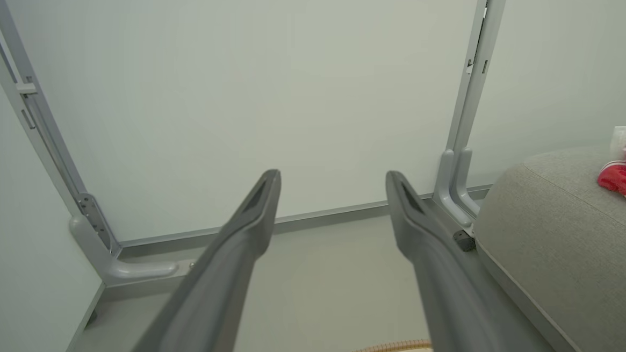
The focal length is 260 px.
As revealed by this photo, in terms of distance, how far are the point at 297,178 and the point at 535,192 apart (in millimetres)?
507

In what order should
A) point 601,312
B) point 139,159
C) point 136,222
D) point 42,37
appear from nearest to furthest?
1. point 601,312
2. point 42,37
3. point 139,159
4. point 136,222

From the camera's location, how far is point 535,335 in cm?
50.8

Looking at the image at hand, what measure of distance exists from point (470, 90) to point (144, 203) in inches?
34.47

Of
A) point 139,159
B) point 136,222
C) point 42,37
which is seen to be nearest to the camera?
point 42,37

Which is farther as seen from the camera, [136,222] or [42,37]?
[136,222]

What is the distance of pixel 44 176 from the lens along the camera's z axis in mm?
441

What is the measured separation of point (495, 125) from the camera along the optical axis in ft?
2.44

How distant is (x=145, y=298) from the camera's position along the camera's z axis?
2.060ft

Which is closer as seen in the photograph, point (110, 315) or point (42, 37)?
point (42, 37)

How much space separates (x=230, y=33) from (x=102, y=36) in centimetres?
22.1

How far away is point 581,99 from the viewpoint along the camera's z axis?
75.7 cm

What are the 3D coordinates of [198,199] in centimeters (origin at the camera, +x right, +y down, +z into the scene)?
(-28.2, 5.8, 66.5)

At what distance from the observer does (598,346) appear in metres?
0.35

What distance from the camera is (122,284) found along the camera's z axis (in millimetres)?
579

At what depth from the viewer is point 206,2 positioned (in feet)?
1.53

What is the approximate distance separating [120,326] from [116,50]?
56.0 cm

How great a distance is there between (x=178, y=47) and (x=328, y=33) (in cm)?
29.5

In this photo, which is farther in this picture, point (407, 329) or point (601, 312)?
point (407, 329)

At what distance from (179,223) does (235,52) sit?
444mm

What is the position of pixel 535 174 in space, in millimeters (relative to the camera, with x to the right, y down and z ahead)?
(425, -1, 474)

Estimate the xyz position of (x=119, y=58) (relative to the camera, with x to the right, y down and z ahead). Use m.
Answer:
(-0.357, -0.217, 0.479)

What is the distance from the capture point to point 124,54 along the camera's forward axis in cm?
47.8
